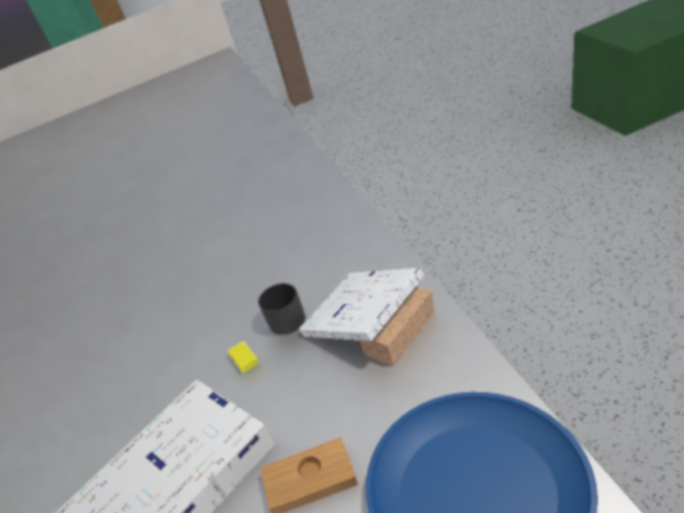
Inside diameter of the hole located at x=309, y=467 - 0.9 inches
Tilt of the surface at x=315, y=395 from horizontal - 0°
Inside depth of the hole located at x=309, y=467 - 0.3 inches
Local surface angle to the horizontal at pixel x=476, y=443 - 0°
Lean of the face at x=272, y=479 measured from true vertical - 90°
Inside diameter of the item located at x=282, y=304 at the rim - 1.7 inches
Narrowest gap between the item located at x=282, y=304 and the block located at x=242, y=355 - 1.3 inches
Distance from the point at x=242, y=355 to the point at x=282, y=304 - 3.3 inches
